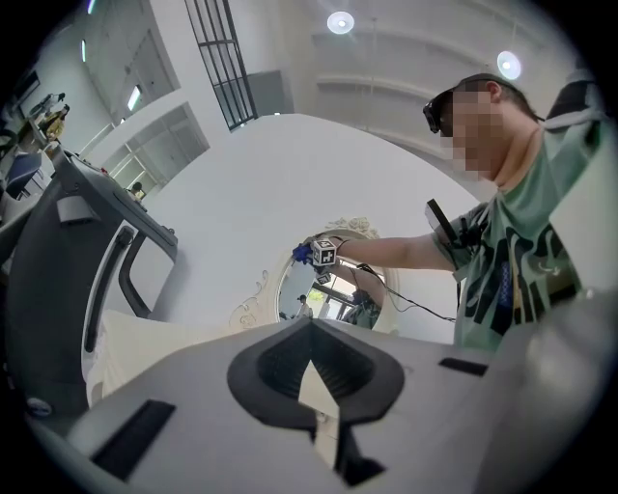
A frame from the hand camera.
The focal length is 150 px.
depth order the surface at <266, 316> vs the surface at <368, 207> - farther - the surface at <368, 207>
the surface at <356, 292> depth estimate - 607 millimetres
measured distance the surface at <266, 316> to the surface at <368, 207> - 759 millimetres
